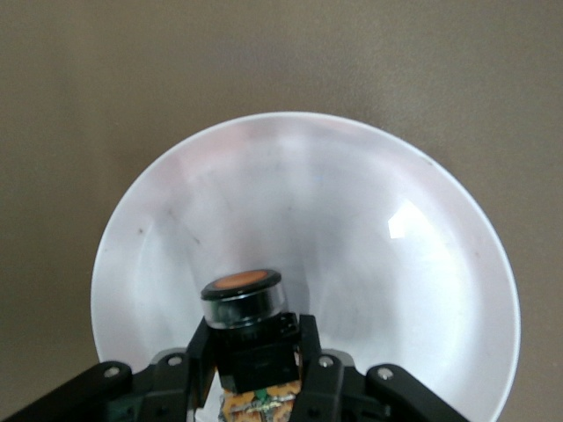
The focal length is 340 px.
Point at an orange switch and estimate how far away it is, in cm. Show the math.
Location: (242, 303)
Opposite edges: (212, 340), (296, 319)
Apparent span = √((296 − 212)² + (340 − 319)²) = 87 px
True span ≈ 3.6 cm
Depth = focal length × true span ÷ apparent span = 340 × 3.6 ÷ 87 = 14.1 cm
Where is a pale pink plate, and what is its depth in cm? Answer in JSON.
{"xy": [369, 221], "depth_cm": 15.0}
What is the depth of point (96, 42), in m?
0.160
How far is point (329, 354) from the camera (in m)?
0.122
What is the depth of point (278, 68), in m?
0.151
